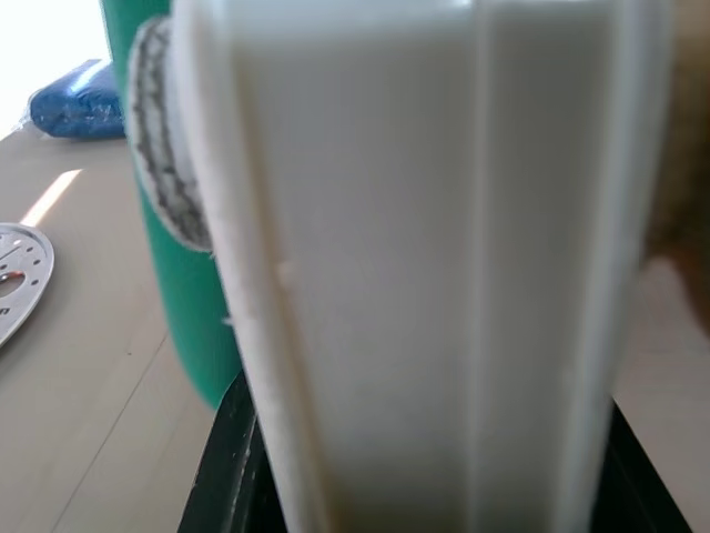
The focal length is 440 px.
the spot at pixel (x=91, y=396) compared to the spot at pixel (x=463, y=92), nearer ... the spot at pixel (x=463, y=92)
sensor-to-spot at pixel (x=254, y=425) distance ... 63 millimeters
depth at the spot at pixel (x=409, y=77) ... 50 millimeters
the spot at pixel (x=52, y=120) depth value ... 480 millimeters
